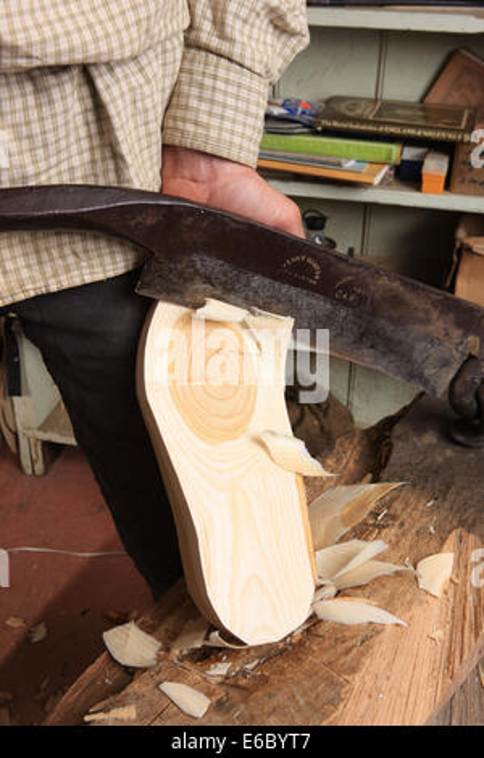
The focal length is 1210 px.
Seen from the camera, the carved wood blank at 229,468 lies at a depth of 106.4 centimetres.
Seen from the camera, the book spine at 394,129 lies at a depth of 155.9 centimetres.
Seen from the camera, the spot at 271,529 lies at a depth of 107.2 centimetres.
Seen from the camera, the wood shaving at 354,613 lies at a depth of 105.8 centimetres.
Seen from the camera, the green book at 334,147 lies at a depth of 158.4 centimetres.
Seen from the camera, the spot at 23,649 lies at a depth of 153.5 centimetres.
